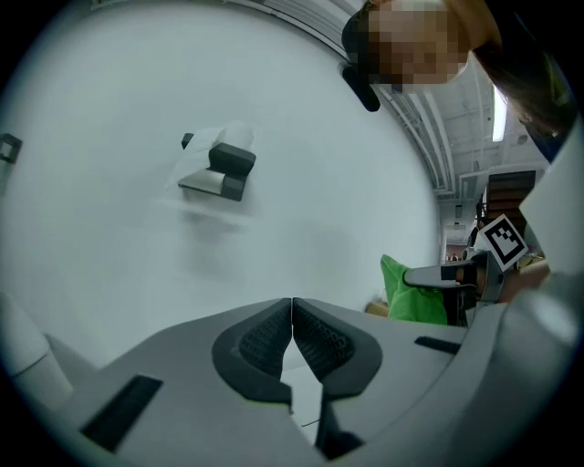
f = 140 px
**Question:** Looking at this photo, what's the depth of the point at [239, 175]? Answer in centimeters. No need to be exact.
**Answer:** 34 cm

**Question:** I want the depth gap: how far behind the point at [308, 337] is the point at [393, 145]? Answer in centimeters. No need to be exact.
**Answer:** 82 cm

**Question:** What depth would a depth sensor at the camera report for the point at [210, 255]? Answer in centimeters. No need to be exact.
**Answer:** 35 cm

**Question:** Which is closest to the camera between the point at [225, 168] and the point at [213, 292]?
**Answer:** the point at [225, 168]

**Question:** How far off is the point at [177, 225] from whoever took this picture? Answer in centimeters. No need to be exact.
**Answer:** 31 cm

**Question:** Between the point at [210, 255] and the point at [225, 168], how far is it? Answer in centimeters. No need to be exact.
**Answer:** 24 cm

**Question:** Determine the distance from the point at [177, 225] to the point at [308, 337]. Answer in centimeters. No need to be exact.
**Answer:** 40 cm

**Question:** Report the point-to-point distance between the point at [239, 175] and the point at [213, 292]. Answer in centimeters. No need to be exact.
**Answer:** 34 cm

